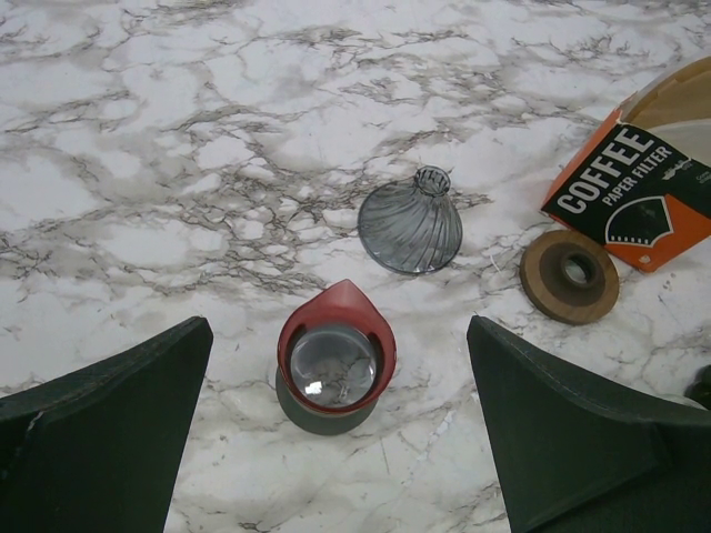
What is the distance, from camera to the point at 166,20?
0.526 m

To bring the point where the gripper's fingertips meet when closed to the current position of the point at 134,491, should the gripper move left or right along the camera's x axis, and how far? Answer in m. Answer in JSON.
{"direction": "left", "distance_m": 0.045}

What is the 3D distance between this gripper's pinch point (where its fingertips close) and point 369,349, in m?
0.143

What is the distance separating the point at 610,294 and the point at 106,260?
49.0cm

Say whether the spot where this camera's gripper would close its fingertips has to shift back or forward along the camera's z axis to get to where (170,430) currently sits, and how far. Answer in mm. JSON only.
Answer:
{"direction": "back", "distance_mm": 32}

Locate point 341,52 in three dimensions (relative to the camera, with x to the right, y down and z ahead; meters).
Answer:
(-0.022, -0.272, 0.536)

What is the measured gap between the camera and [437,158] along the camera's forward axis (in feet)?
1.605

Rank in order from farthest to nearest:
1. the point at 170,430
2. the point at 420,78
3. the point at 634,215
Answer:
the point at 420,78, the point at 634,215, the point at 170,430

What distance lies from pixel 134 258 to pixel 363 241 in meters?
0.218

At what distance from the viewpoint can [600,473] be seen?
2.75 inches

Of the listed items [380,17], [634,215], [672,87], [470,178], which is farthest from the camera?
[380,17]

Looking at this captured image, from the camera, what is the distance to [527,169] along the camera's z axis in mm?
497

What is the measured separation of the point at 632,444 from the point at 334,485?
0.333 meters

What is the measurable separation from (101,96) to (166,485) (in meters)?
0.495

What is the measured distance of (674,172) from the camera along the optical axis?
366 millimetres

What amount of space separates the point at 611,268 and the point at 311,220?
311 mm

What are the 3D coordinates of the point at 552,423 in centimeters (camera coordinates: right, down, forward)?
(3.9, 3.0, 8.7)

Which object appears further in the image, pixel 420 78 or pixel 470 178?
pixel 420 78

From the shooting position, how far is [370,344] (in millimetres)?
285

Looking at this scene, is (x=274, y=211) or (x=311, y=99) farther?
(x=311, y=99)

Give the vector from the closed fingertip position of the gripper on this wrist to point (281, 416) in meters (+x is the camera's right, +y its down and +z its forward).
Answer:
(-0.059, 0.104, 0.219)

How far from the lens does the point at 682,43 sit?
24.19 inches

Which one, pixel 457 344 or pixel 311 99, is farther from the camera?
pixel 311 99

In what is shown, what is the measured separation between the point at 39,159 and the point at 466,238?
17.43 inches

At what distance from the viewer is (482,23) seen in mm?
585

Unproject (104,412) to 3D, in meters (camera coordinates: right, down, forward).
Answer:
(-0.051, 0.028, 0.087)

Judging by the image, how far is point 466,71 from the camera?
0.546 meters
